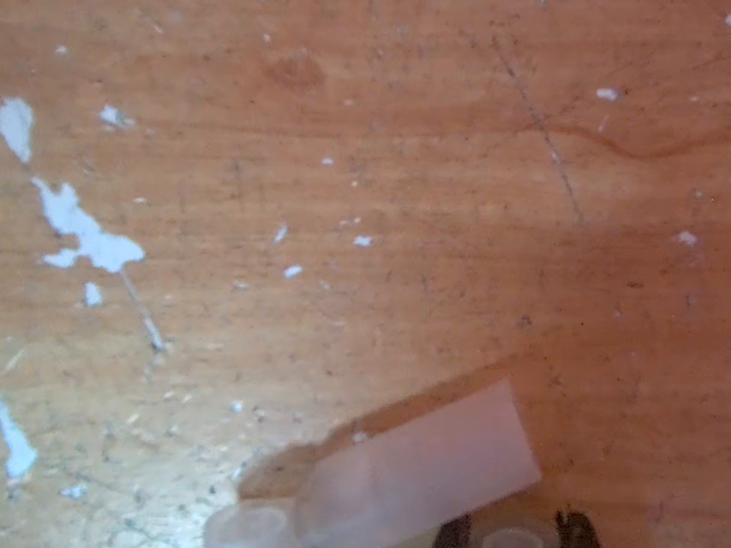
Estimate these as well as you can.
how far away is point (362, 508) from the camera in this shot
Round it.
10 centimeters
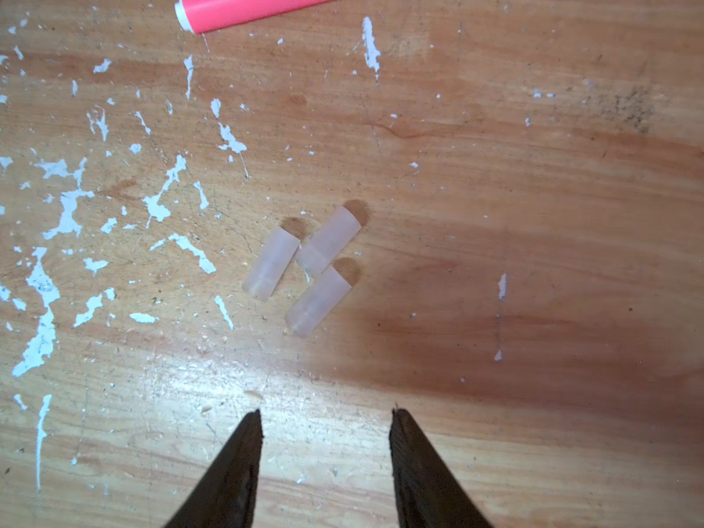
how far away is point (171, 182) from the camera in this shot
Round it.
16 centimeters
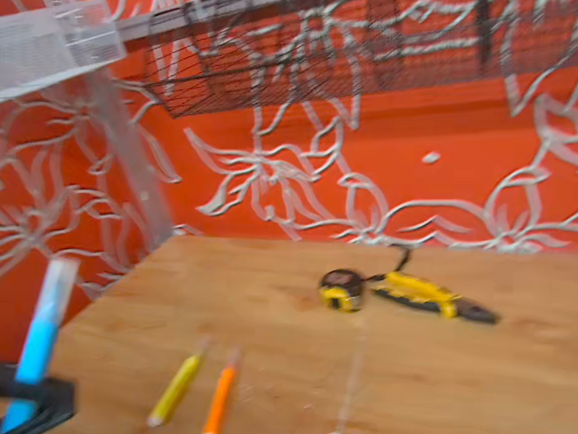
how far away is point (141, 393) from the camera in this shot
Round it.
56 centimeters
